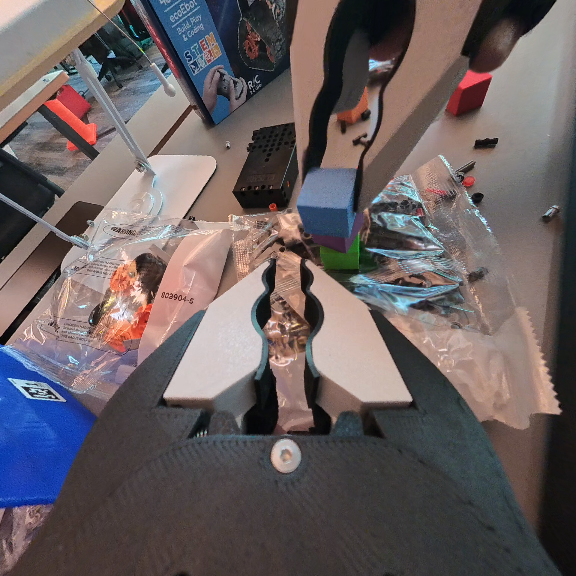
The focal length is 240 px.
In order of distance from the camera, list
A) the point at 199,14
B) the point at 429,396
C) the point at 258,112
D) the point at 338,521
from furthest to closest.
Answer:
the point at 258,112
the point at 199,14
the point at 429,396
the point at 338,521

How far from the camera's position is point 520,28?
86 millimetres

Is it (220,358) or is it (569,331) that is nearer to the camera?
(220,358)

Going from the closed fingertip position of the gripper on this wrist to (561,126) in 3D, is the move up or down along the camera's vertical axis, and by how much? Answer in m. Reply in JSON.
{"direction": "up", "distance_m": 0.117}

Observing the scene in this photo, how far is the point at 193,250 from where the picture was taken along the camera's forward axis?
216mm

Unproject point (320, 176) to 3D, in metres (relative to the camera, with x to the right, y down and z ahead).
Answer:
(0.017, -0.057, 0.123)

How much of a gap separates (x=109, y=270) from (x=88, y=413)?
133 mm

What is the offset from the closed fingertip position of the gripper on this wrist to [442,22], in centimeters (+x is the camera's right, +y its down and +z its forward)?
(5.1, -7.2, -7.2)

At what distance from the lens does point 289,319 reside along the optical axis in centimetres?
17.5

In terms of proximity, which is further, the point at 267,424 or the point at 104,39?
the point at 104,39

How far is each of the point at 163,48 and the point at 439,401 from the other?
446 millimetres

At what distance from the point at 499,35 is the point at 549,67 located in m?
0.26

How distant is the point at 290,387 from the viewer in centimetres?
15.4

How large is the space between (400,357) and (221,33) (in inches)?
17.19

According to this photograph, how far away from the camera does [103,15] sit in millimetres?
217

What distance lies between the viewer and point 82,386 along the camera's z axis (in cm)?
20.5

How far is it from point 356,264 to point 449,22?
0.11 m

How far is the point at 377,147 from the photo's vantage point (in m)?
0.10

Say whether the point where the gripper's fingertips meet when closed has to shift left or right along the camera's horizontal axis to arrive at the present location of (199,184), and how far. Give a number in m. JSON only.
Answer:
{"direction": "left", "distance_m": 0.116}

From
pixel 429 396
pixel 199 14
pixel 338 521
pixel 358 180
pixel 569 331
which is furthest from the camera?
pixel 199 14

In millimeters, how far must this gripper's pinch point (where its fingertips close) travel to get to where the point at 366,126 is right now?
223

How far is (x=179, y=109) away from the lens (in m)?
0.45

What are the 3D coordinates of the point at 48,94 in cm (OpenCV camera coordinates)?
(-110.4, -88.9, 111.2)

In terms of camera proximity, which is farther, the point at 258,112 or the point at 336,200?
the point at 258,112

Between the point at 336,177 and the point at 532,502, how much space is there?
0.605 feet

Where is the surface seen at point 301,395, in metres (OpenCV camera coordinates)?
(0.008, 0.067, 0.149)

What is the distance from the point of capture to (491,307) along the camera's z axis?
0.15 m
